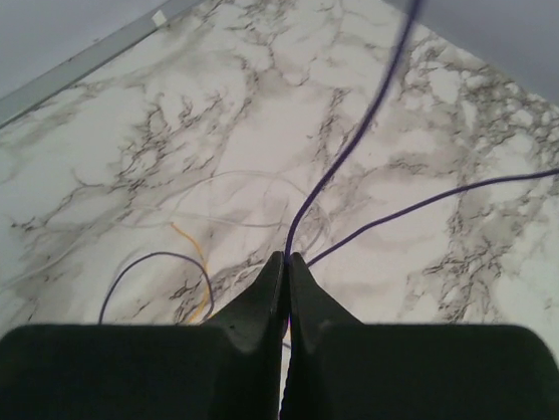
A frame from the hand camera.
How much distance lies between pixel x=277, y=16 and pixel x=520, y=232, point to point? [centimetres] 33.5 cm
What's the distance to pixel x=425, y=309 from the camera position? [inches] 12.0 in
